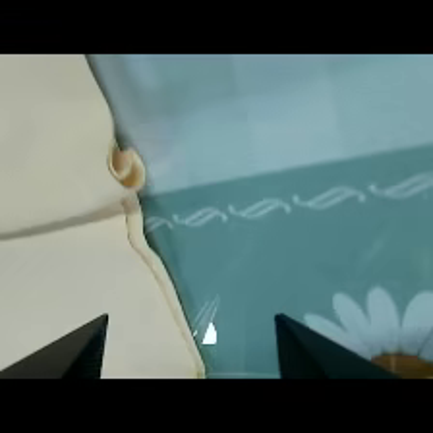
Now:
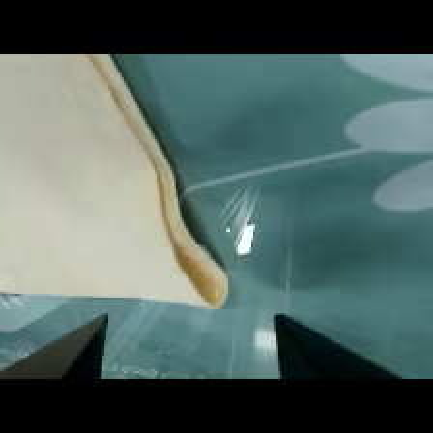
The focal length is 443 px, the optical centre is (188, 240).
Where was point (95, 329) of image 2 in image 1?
on the gripper
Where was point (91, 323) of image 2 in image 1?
on the gripper
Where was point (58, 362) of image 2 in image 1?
on the gripper
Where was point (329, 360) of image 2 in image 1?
on the gripper
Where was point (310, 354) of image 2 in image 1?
on the gripper
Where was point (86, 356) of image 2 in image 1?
on the gripper
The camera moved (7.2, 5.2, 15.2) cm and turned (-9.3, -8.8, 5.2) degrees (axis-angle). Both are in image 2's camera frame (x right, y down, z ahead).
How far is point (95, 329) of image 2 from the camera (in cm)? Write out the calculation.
Match in image 1: it moves with the camera, so can't triangulate
Estimated depth ≈ 17.5 cm
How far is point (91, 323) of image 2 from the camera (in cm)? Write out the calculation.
Match in image 1: it moves with the camera, so can't triangulate
Estimated depth ≈ 18.1 cm
